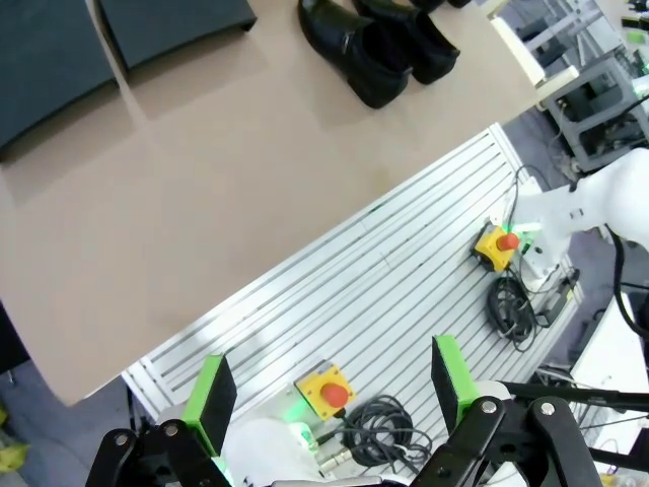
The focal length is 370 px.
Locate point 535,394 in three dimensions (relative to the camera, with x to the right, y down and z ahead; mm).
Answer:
(353, 244, 522)

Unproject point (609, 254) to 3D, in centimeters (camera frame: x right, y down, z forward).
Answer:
(220.6, 3.1, 228.1)

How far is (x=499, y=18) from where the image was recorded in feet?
4.031

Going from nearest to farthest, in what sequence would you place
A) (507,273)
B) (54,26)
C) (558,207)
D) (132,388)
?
(54,26) < (132,388) < (558,207) < (507,273)

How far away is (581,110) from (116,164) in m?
2.705

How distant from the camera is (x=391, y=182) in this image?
0.599 meters

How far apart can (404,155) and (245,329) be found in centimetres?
40.8

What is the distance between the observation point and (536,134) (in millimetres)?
2097

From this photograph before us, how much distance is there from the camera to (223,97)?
1.707ft

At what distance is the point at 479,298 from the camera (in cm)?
80.1

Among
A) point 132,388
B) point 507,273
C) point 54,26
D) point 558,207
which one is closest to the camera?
point 54,26

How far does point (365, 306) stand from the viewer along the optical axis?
70.4 centimetres

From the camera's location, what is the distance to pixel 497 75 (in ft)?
2.466

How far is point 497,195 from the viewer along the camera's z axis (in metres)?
0.863

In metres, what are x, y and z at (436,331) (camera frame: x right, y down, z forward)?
(0.232, 0.173, 0.751)

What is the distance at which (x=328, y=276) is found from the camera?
687mm

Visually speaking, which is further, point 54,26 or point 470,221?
point 470,221

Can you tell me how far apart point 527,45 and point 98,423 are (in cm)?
307.8

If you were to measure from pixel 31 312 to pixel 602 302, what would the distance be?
3026mm

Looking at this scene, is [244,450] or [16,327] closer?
[16,327]

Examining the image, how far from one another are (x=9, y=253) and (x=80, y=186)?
5.85 inches

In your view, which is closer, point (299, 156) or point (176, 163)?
point (176, 163)

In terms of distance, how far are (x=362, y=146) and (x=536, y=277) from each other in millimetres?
597
